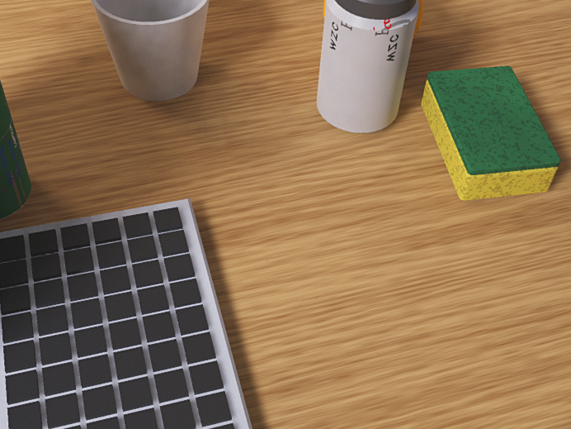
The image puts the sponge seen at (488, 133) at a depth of 0.542 metres.
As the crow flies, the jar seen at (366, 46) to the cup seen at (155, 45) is 0.144 metres.
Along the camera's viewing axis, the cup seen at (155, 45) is 0.545 metres out.
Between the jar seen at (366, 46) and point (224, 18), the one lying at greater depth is point (224, 18).
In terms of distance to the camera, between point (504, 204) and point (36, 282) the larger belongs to point (504, 204).
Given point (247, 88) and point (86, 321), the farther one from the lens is point (247, 88).
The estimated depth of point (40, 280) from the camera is 0.470 metres.
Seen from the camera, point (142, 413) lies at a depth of 0.416 metres.
